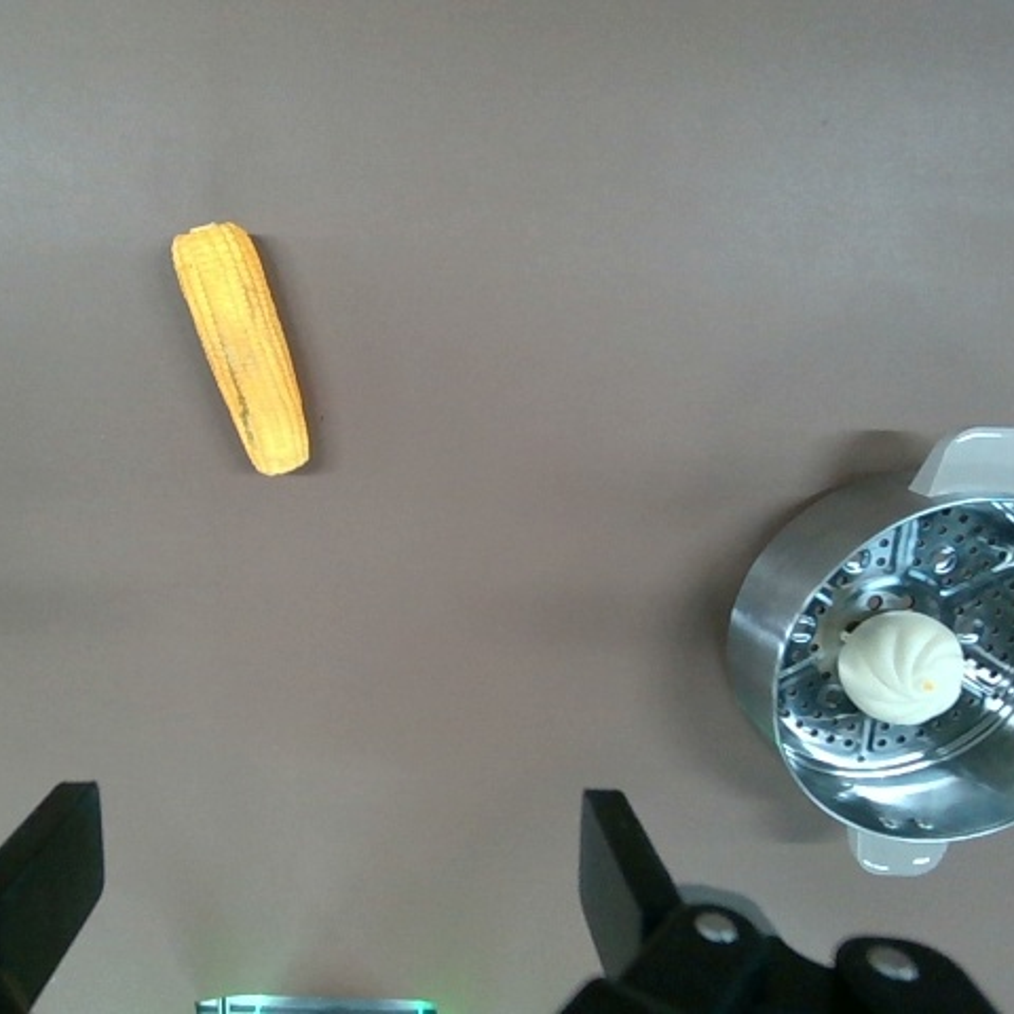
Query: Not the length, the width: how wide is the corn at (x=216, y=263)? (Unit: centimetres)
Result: 4.7 centimetres
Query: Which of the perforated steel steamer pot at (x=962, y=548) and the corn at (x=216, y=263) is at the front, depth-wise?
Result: the corn
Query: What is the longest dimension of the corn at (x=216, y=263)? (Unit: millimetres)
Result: 152 millimetres
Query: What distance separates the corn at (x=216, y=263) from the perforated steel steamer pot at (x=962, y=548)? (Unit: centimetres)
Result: 53.1 centimetres
